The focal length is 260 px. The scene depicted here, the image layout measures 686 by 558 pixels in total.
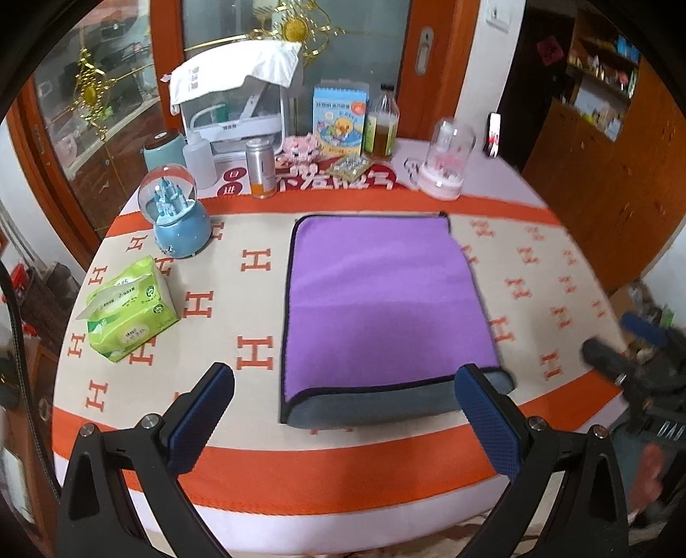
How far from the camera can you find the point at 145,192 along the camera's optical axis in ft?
0.940

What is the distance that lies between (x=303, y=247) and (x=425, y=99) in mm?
634

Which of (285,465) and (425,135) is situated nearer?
(285,465)

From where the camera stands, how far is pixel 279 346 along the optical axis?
316 mm

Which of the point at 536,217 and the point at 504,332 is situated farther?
the point at 536,217

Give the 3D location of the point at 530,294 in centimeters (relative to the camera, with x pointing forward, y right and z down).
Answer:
(39.2, 34.4, 0.6)

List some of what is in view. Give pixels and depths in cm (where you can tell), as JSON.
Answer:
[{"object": "glass dome", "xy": [446, 159]}, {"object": "purple towel", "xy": [382, 301], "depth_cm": 35.7}, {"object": "green tissue pack", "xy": [129, 309], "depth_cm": 25.7}, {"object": "can", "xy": [260, 168], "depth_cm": 42.9}, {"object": "blue snow globe", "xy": [176, 215], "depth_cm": 33.4}]

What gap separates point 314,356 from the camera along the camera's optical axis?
12.09 inches

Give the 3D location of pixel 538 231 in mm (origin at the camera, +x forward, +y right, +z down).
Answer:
(507, 485, -147)

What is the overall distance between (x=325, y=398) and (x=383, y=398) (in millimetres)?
64

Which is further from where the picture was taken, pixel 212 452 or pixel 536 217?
pixel 536 217

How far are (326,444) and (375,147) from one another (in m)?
0.603

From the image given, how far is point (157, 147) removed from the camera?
1.295ft

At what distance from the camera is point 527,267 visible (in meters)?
0.429

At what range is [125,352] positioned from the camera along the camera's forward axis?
0.893 feet

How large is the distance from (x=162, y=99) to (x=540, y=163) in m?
2.498

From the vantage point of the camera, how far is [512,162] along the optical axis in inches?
89.33

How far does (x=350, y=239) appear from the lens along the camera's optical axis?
1.370 feet
